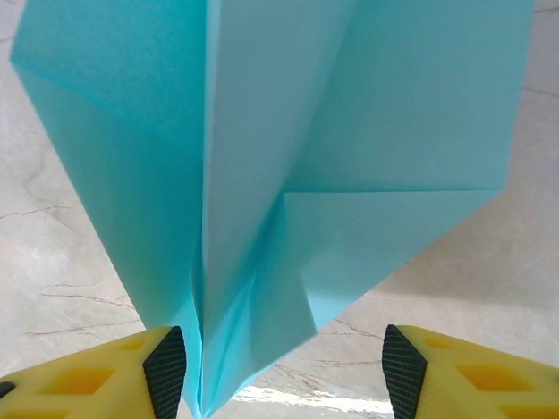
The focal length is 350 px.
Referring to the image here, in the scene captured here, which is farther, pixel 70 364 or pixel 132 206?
pixel 132 206

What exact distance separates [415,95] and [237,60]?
0.153 ft

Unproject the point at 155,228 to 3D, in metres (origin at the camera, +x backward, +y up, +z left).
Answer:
(-0.112, -0.006, 0.040)

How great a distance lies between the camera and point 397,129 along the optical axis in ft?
0.305

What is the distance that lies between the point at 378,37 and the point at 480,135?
36mm

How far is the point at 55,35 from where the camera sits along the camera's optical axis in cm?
9.8

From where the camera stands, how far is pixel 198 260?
11.0 cm

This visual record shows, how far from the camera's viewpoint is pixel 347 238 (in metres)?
0.104

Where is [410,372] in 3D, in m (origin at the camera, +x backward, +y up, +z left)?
(-0.075, -0.035, -0.028)

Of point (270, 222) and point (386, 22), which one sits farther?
point (270, 222)

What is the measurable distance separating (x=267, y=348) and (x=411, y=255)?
57mm

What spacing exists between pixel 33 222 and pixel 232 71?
0.295 ft

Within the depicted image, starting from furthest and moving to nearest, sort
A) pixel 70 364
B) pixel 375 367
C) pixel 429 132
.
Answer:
pixel 375 367 > pixel 429 132 > pixel 70 364

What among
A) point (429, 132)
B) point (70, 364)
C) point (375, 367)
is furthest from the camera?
point (375, 367)

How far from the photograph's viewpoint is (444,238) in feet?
0.332

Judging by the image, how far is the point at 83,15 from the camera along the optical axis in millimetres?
94

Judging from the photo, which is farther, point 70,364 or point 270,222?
point 270,222

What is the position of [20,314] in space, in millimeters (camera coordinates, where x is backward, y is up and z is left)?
(-137, -41, 103)

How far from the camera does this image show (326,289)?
0.110 metres

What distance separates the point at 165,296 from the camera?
0.121 metres

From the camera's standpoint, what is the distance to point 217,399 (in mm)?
123

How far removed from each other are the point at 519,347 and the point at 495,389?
50 mm
